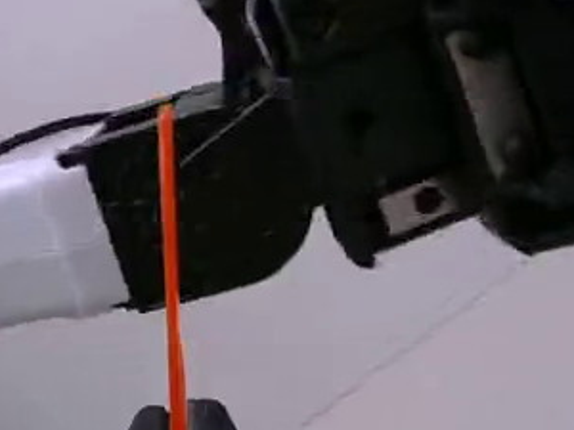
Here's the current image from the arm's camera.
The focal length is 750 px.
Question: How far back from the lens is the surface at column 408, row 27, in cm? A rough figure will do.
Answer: The surface at column 408, row 27 sits about 14 centimetres away.

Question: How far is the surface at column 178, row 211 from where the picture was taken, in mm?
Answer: It's roughly 219 millimetres from the lens.

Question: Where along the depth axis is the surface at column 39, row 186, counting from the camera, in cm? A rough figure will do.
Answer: I'd say 23 centimetres.

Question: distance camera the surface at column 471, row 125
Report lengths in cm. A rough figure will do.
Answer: Looks like 14 centimetres.

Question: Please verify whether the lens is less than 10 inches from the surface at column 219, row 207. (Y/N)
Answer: Y.

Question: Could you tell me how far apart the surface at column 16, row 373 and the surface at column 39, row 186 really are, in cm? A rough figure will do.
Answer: It comes to 64 centimetres.

